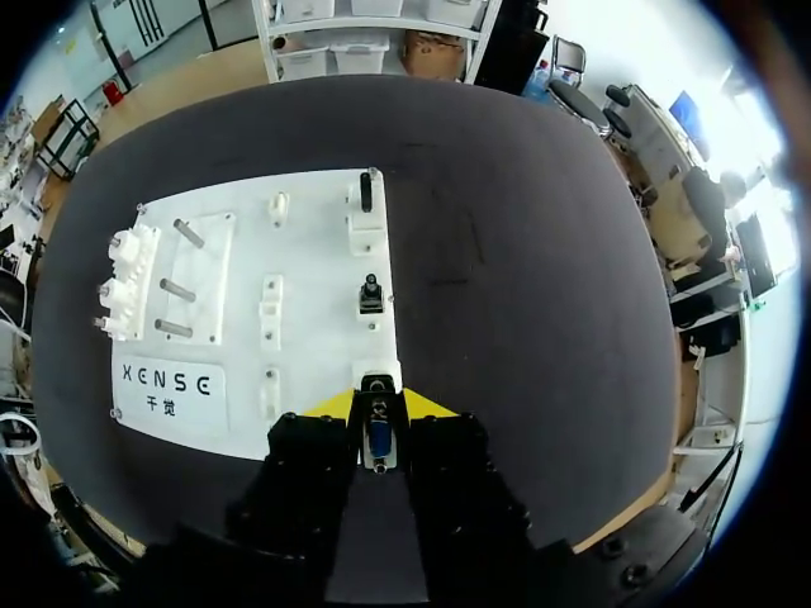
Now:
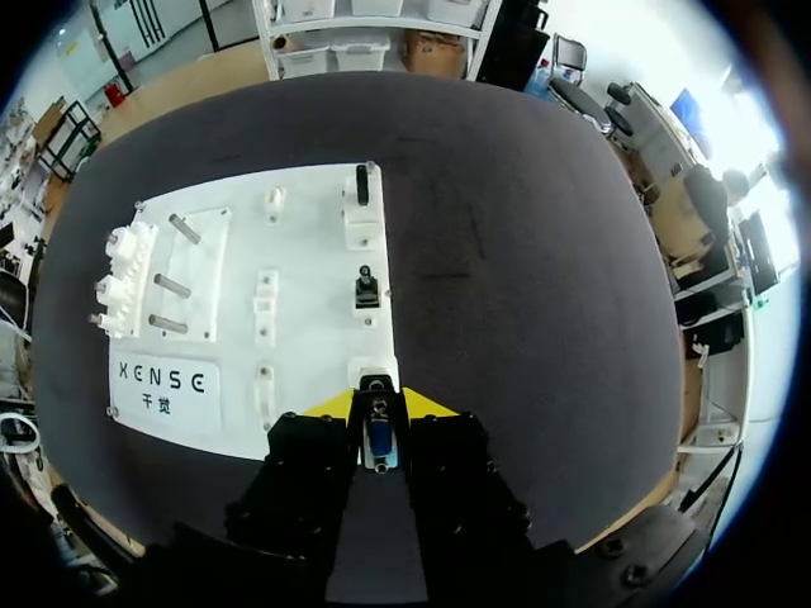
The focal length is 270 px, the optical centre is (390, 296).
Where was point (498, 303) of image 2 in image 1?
[498, 307]
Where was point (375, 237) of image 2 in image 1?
[378, 243]
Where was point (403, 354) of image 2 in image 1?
[406, 356]
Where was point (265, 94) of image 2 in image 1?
[266, 97]
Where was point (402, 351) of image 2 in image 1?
[405, 354]
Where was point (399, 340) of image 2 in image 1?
[402, 343]
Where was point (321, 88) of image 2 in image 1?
[321, 91]
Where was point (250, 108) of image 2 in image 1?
[252, 111]
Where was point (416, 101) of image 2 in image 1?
[417, 106]
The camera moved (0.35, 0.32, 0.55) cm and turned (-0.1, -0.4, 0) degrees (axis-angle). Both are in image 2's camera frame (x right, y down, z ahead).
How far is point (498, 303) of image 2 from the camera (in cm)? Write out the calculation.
In image 1: (498, 307)
Lens distortion: small
With the camera's turn undone = (498, 307) rotated by (0.1, 0.4, 0) degrees = (500, 307)
Parallax in y = 307 - 303 = 4 px, too small to triangulate
Depth: about 21.3 cm
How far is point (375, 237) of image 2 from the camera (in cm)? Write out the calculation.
In image 1: (378, 243)
Lens distortion: small
With the camera's turn undone = (378, 243) rotated by (0.1, 0.4, 0) degrees = (380, 243)
Parallax in y = 243 - 237 = 6 px, too small to triangulate
Depth: about 20.3 cm
